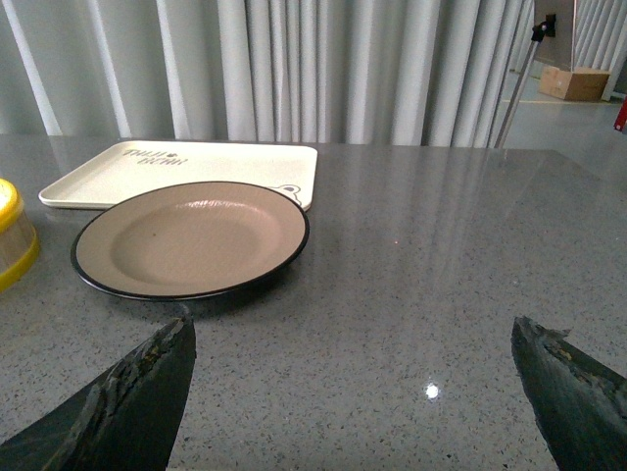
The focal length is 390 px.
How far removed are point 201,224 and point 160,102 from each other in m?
0.493

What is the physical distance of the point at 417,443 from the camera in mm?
249

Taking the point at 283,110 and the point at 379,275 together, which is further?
the point at 283,110

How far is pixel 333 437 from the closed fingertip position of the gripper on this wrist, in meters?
0.185

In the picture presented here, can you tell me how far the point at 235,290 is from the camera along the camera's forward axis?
1.026 ft

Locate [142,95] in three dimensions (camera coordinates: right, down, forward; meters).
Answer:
(-0.349, -0.295, 0.789)

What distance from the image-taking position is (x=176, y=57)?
2.352 ft

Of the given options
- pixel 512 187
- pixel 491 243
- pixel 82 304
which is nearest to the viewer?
pixel 82 304

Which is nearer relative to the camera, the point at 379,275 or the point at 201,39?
the point at 379,275

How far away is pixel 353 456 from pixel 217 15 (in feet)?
2.441

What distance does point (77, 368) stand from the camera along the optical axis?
0.296 meters

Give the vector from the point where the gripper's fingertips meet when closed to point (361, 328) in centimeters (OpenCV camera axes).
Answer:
(3.4, 5.4, 24.1)

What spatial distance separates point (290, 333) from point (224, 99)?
0.605 m

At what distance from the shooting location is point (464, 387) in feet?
0.944

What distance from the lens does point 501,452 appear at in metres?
0.244

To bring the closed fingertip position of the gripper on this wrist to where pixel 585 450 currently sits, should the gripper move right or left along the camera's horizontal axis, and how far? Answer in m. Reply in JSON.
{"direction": "right", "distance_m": 0.046}

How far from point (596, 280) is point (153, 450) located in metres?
0.466

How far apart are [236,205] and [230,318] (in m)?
0.162

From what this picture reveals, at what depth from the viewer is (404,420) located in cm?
26.3

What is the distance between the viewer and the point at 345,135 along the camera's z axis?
0.832 metres

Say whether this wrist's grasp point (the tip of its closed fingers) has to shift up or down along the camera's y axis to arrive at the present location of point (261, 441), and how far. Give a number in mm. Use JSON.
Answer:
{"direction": "down", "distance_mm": 106}

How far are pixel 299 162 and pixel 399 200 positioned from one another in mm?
205

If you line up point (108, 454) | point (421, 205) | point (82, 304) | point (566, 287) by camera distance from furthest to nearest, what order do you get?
point (421, 205) → point (566, 287) → point (82, 304) → point (108, 454)

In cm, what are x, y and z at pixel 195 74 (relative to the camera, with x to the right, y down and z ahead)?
(-23.0, -32.3, 75.3)

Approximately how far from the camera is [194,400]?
0.274 metres

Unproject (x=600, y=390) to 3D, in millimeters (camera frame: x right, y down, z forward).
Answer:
(54, 28, 73)

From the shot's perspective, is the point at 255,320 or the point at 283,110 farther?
the point at 283,110
